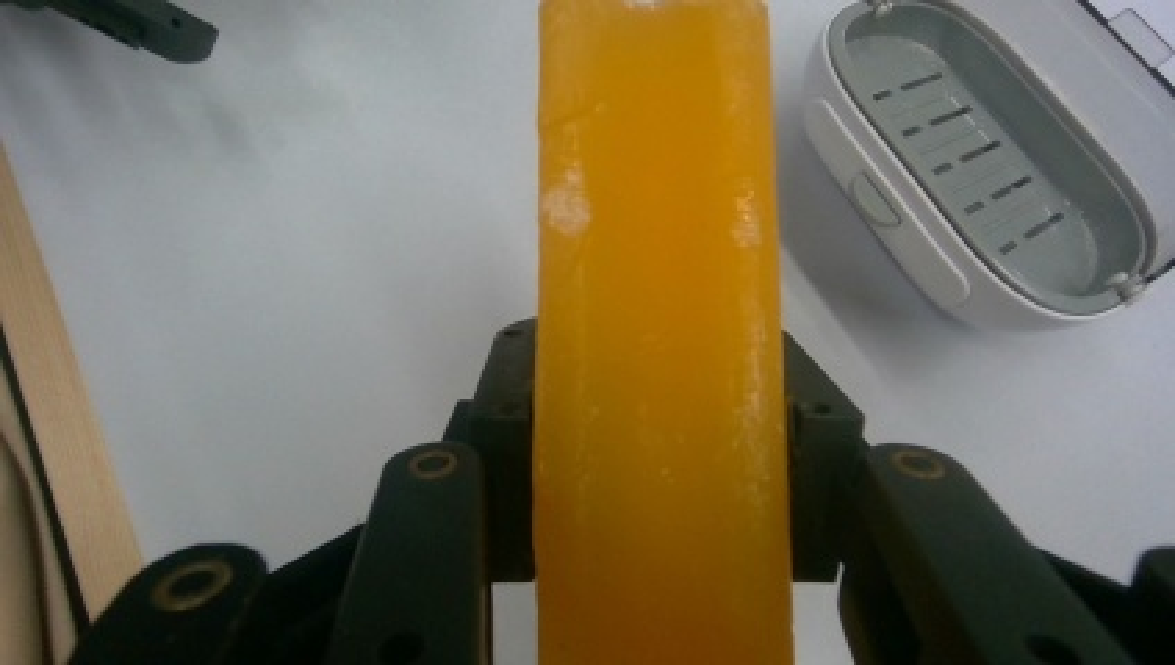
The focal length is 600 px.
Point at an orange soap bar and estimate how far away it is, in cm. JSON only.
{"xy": [658, 320], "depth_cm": 7.3}
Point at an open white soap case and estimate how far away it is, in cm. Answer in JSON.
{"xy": [990, 167], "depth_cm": 20.7}
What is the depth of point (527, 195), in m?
0.23
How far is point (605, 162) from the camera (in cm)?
7.5
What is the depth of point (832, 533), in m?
0.08
